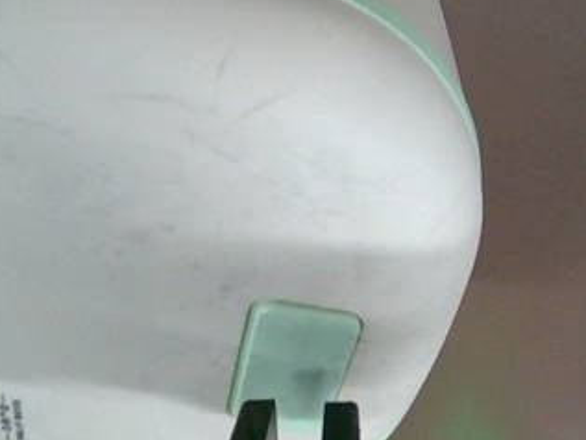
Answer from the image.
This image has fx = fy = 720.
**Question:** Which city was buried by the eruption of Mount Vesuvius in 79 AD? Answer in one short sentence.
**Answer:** The Roman city of Pompeii was buried by the eruption.

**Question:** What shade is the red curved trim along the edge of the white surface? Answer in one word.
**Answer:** Green, not red

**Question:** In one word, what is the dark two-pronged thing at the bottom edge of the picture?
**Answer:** Gripper

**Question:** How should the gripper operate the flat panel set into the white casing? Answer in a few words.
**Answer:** Press it gently with closed fingertips.

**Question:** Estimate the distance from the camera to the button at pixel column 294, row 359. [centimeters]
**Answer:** 16.8

